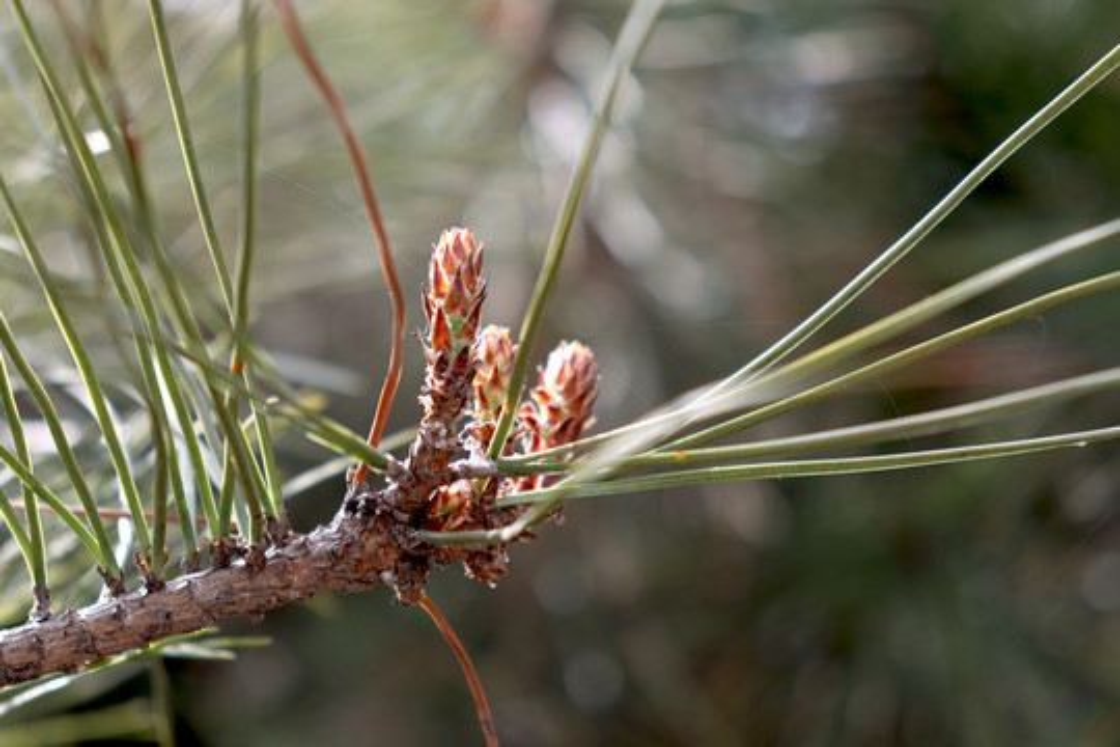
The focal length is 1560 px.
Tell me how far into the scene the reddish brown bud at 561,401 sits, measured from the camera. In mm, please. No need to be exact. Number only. 180
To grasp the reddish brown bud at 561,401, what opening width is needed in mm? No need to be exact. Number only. 8
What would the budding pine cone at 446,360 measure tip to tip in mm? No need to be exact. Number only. 29
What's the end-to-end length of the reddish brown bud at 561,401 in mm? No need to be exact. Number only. 18
